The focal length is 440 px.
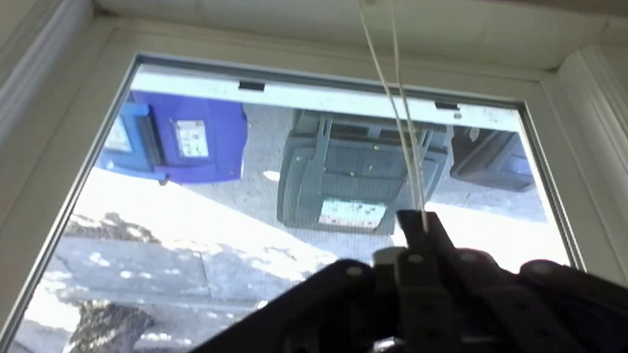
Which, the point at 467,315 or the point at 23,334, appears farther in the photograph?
the point at 23,334

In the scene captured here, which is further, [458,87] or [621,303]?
[458,87]

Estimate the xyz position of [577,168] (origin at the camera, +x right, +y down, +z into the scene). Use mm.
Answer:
(290, -9, 468)

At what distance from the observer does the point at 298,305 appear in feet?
0.35

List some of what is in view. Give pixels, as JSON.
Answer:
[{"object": "white cord", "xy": [417, 165]}]

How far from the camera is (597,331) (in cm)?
10.2

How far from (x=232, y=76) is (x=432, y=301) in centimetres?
47.5

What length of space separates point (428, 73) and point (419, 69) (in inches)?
0.48

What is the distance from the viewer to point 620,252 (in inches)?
15.76

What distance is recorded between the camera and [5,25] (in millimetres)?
438

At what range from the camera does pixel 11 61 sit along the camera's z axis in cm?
41.1

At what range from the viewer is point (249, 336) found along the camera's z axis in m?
0.10

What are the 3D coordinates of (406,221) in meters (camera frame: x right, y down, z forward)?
(0.033, 0.016, 0.154)

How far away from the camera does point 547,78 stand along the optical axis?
1.829ft

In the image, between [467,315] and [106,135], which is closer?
[467,315]

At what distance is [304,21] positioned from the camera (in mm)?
532

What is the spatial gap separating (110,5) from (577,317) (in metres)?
0.56

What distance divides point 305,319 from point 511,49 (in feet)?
1.79
